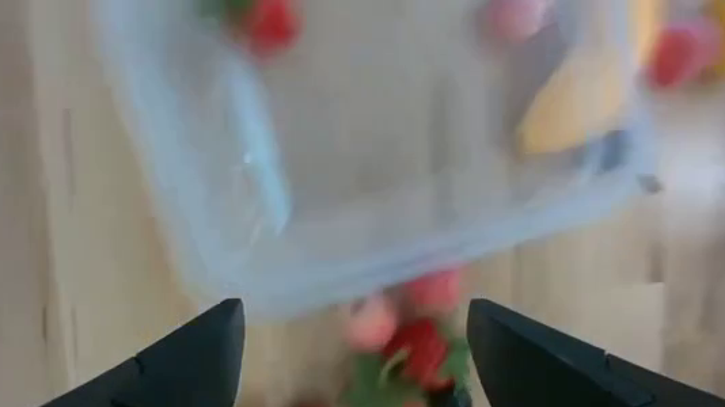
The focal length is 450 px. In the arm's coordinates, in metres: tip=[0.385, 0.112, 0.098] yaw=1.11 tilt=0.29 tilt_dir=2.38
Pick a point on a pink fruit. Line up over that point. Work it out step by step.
Pink fruit: at (372, 316)
Where the gripper would land: (329, 264)
Offset right in the picture ≈ 0.018 m
Offset up in the picture ≈ -0.021 m
Picture right, in the arm's axes = (cos(yaw), sin(yaw)) = (cos(1.11), sin(1.11)) = (0.445, 0.896)
Picture up, in the arm's axes = (-sin(yaw), cos(yaw)) = (-0.896, 0.445)
Move = offset right · picture right + offset up · picture up = 0.018 · (0.445, 0.896) + (-0.021) · (-0.896, 0.445) = (0.027, 0.007) m
Target = tip + move = (0.385, 0.112) + (0.027, 0.007) = (0.412, 0.119) m
Length of the move = √(0.027² + 0.007²) = 0.028 m
Lined up already (within 0.02 m)? 0.028 ≥ 0.02, so no
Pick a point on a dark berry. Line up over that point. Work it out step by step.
Dark berry: at (451, 402)
Where the gripper would land: (329, 264)
Offset right in the picture ≈ 0.058 m
Offset up in the picture ≈ -0.064 m
Picture right, in the arm's axes = (cos(yaw), sin(yaw)) = (cos(1.11), sin(1.11)) = (0.445, 0.896)
Picture up, in the arm's axes = (-sin(yaw), cos(yaw)) = (-0.896, 0.445)
Move = offset right · picture right + offset up · picture up = 0.058 · (0.445, 0.896) + (-0.064) · (-0.896, 0.445) = (0.083, 0.023) m
Target = tip + move = (0.385, 0.112) + (0.083, 0.023) = (0.468, 0.135) m
Length of the move = √(0.083² + 0.023²) = 0.086 m
Lined up already (within 0.02 m)? 0.086 ≥ 0.02, so no
